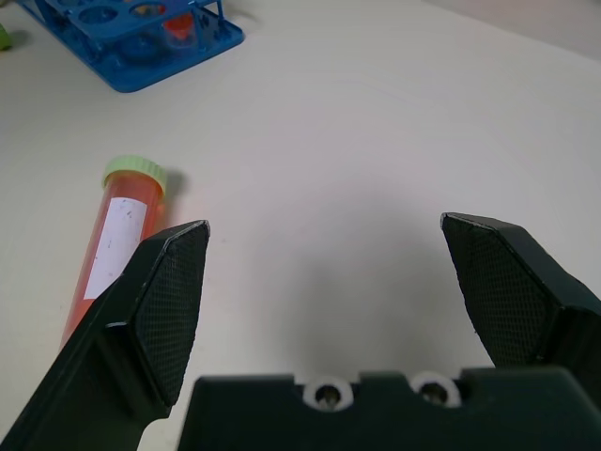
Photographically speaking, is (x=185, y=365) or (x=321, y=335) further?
(x=321, y=335)

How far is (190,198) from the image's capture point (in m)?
0.217

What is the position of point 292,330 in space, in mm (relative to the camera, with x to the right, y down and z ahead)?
(-2, 47, 165)

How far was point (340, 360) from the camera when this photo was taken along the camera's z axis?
0.511ft

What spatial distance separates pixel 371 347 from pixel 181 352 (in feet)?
0.329

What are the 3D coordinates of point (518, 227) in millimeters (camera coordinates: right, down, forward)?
(48, 1, 78)

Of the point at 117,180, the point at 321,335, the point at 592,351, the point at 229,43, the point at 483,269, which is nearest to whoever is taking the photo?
the point at 592,351

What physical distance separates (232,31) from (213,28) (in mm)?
17

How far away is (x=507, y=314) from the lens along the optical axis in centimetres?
7.3

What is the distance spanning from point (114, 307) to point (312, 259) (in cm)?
13.2

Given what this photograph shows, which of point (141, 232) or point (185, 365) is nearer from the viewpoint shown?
point (185, 365)

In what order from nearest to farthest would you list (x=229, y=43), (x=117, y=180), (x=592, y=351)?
(x=592, y=351), (x=117, y=180), (x=229, y=43)

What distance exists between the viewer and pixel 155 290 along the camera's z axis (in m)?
0.067

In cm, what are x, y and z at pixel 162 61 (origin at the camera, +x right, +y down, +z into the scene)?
(-11.0, -13.5, 30.2)

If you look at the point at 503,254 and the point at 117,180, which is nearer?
the point at 503,254

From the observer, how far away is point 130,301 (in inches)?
2.45

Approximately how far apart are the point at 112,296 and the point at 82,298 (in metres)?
0.116

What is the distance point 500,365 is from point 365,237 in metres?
0.122

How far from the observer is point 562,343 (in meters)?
0.062

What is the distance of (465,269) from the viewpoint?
9.0 centimetres

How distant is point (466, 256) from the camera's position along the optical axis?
0.294 feet

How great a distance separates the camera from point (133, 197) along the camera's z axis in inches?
7.57

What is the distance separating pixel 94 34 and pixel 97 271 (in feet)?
0.633
